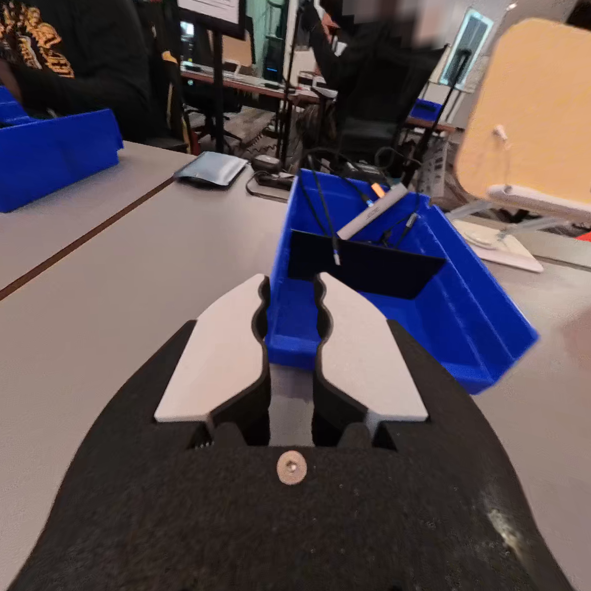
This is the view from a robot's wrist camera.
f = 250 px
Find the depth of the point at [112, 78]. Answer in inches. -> 28.4 in
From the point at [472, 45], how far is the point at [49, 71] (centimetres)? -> 202.3 cm
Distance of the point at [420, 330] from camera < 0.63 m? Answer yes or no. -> Yes
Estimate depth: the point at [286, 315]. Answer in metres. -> 0.297 m
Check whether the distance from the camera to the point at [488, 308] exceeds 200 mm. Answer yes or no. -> Yes
